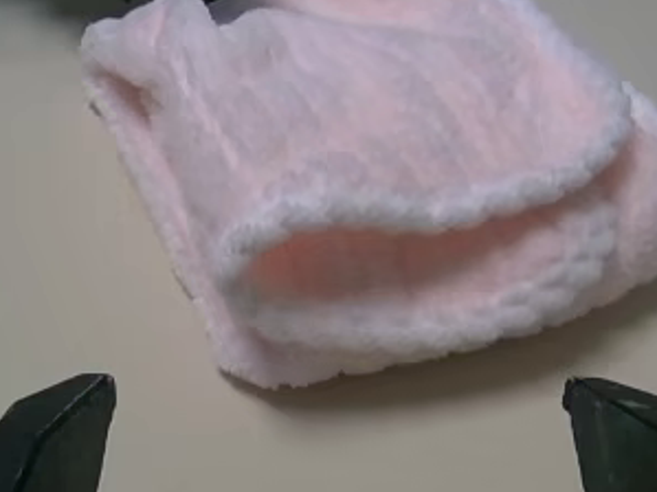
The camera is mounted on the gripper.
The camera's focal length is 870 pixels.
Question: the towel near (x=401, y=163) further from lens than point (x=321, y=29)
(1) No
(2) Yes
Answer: 1

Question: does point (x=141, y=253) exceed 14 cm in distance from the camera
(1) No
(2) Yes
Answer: 2

